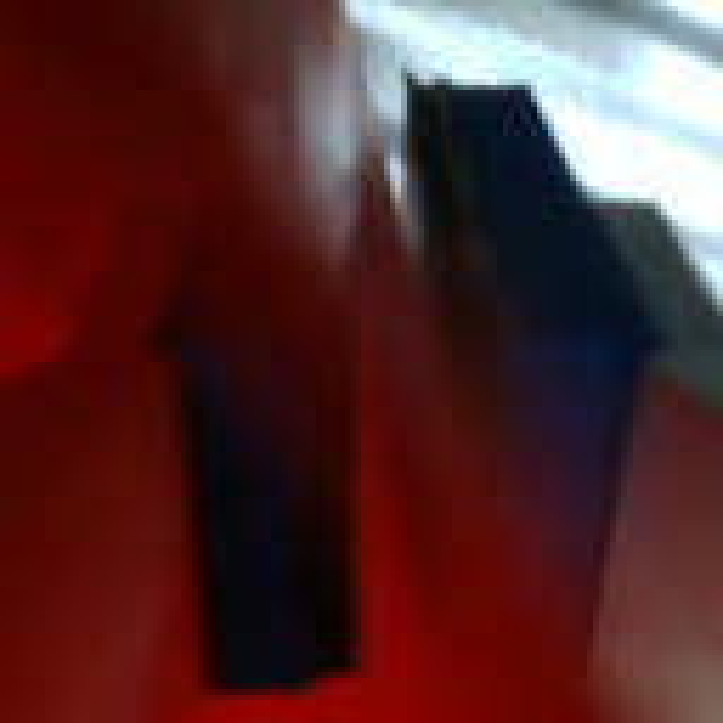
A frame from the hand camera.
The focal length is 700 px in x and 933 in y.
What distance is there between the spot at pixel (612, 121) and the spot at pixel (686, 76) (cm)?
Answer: 2.5 centimeters
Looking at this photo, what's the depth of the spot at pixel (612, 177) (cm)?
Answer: 21.6 centimeters
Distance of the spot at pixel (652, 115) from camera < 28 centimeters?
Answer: yes
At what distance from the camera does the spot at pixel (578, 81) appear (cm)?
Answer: 20.6 centimeters
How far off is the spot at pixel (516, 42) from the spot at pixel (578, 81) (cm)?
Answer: 2.2 centimeters
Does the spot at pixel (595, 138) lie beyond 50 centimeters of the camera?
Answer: no
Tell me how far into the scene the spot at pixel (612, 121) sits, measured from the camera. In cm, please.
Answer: 21.1 centimeters
